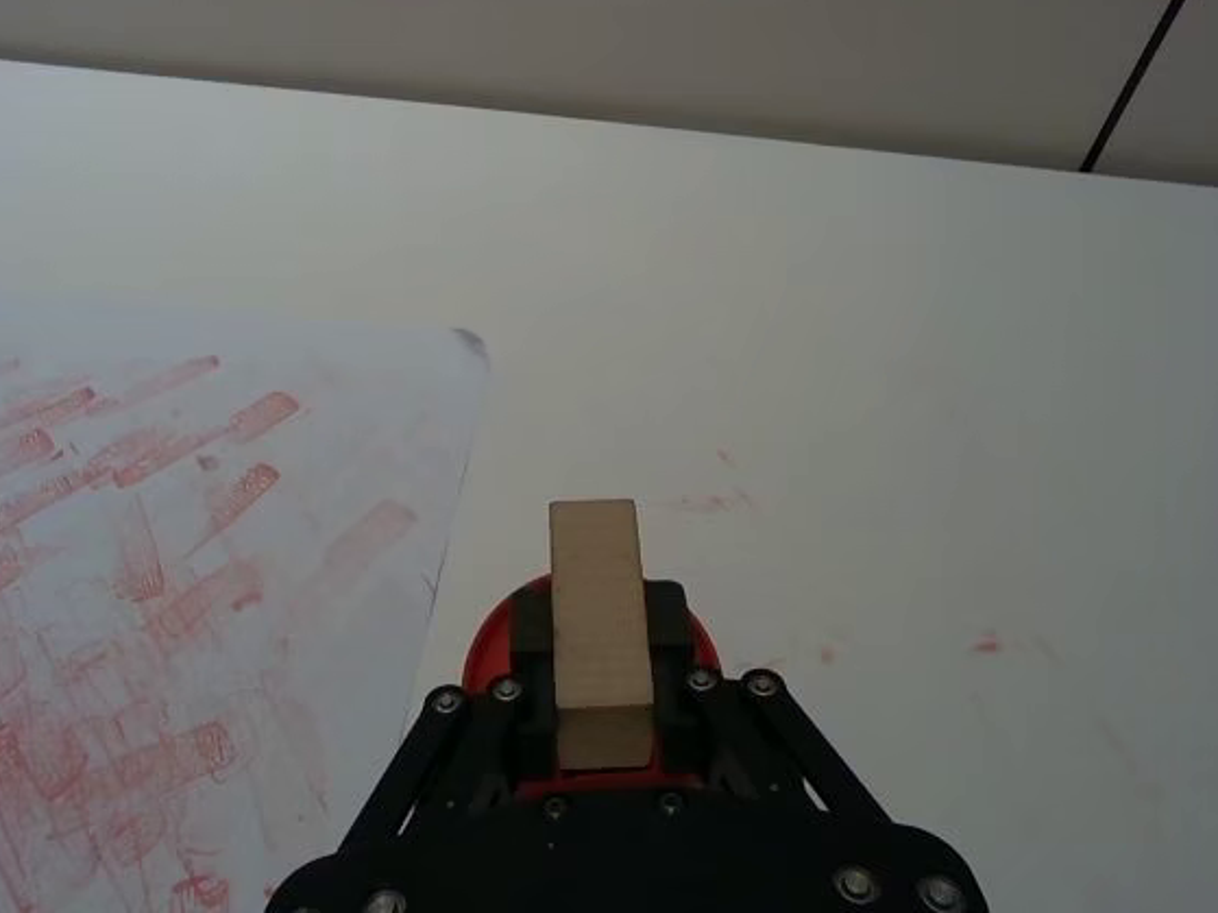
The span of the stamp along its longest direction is 4.8 centimeters.
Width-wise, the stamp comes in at 1.7 centimeters.
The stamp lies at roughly 15.4 centimeters from the camera.
